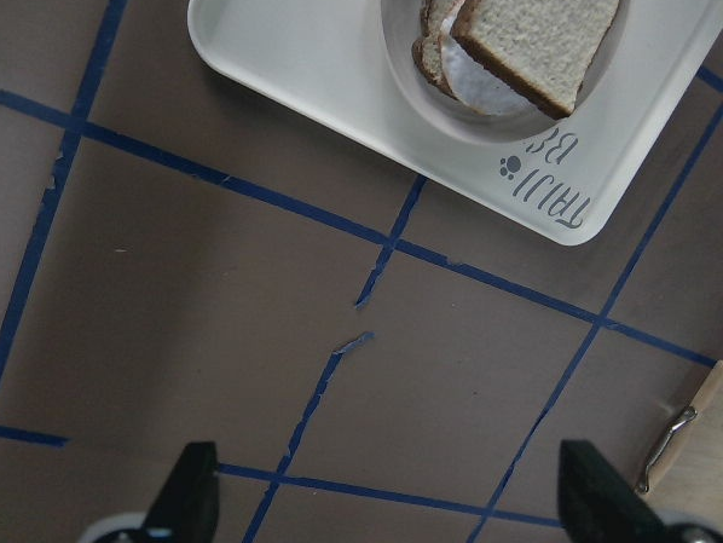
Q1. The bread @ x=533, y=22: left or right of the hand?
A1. Confirmed: right.

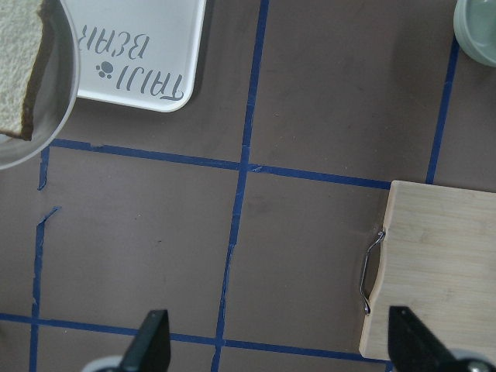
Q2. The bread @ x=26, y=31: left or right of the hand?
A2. Confirmed: left.

